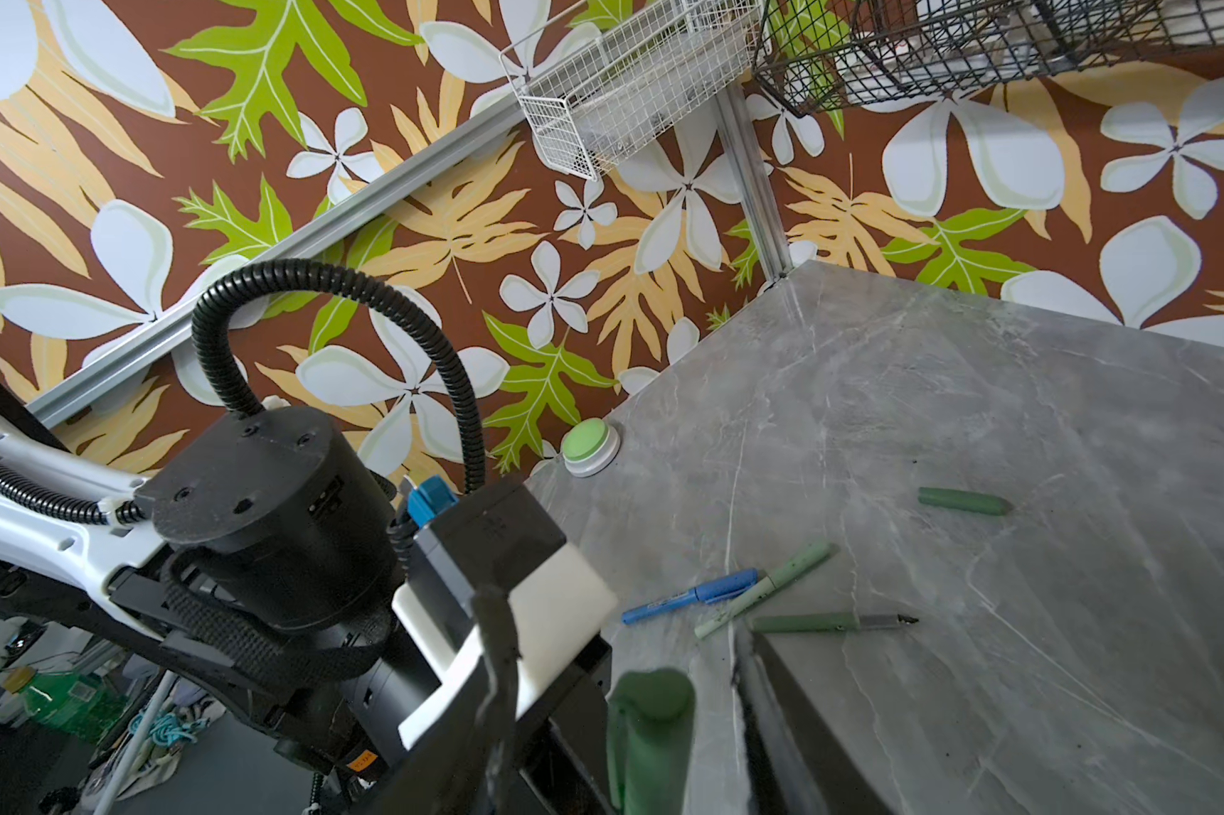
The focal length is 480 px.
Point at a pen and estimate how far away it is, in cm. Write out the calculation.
Location: (730, 585)
Edge pixels: (622, 621), (758, 577)
Size in pixels = sqrt((758 - 622)^2 + (621 - 577)^2) = 143 px
Actual size ≈ 13.8 cm
Distance = focal length * actual size / size in pixels = 480 * 13.8 / 143 = 46.3 cm
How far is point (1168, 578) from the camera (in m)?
0.310
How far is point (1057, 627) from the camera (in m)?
0.318
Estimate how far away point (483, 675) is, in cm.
7.9
